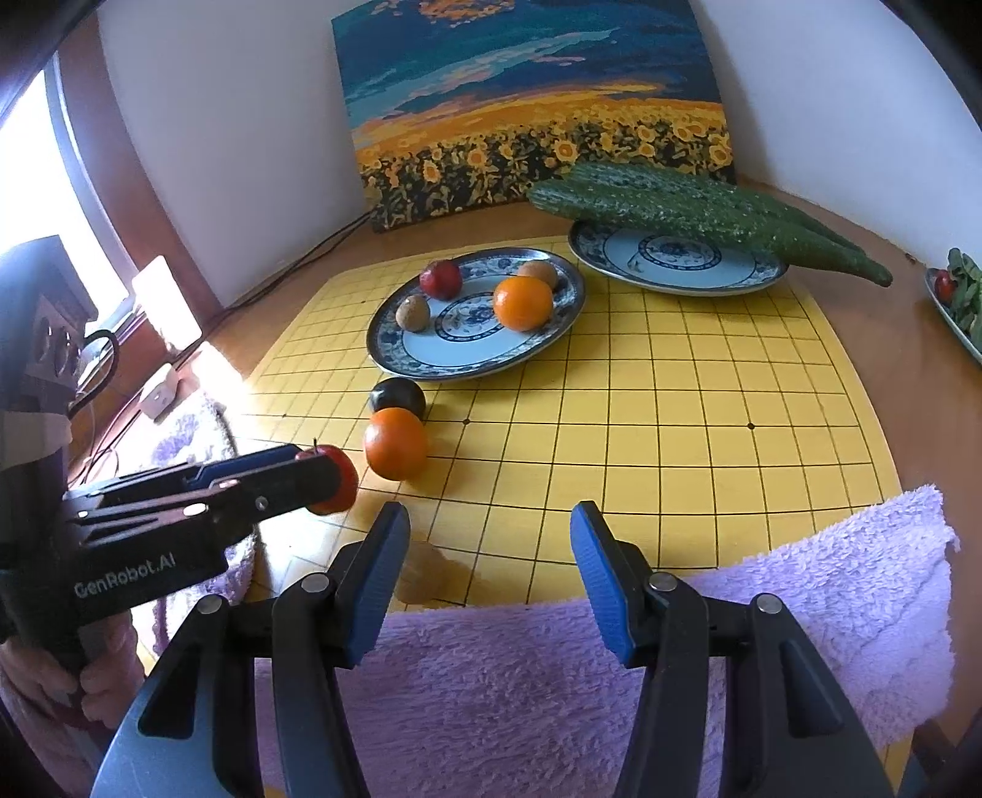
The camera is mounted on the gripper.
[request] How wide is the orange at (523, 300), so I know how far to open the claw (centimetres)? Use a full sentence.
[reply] The orange at (523, 300) is roughly 3.3 cm across.
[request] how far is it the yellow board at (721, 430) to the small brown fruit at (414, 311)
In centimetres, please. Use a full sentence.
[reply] The estimated distance from the small brown fruit at (414, 311) to the yellow board at (721, 430) is 19.5 cm.
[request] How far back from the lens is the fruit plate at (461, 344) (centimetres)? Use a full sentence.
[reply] From the lens, the fruit plate at (461, 344) is about 23.0 cm away.
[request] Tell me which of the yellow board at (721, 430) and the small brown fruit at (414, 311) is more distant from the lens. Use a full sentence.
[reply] Of the two, the yellow board at (721, 430) and the small brown fruit at (414, 311), the farther is the small brown fruit.
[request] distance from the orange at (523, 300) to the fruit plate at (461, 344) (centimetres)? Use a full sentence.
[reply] The estimated distance from the fruit plate at (461, 344) to the orange at (523, 300) is 5.1 cm.
